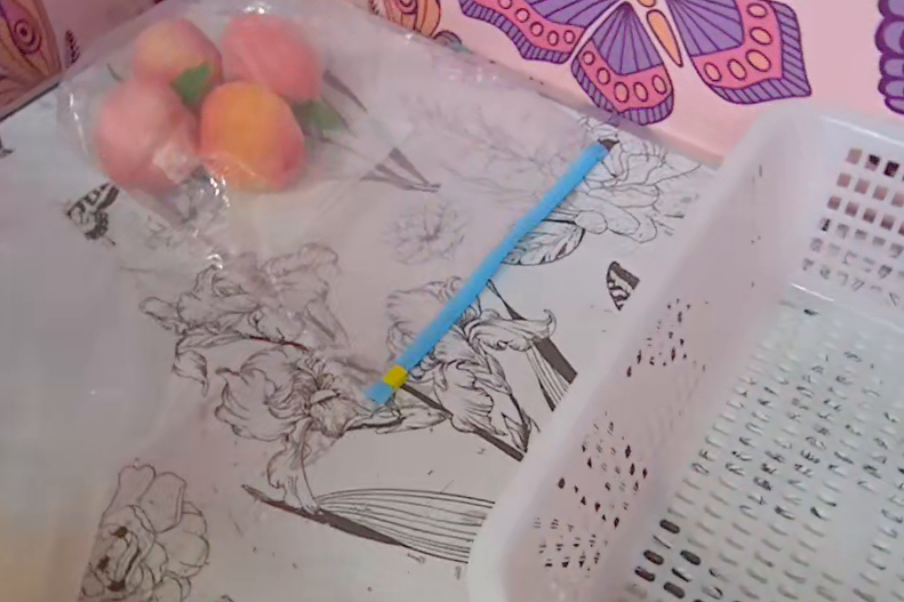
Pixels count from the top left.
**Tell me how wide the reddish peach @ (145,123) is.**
About 64 millimeters, judging by the image.

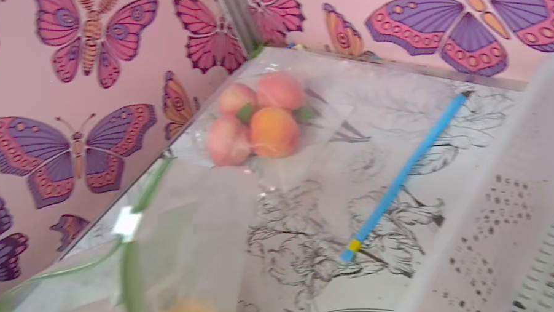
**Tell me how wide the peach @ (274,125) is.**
About 68 millimeters, judging by the image.

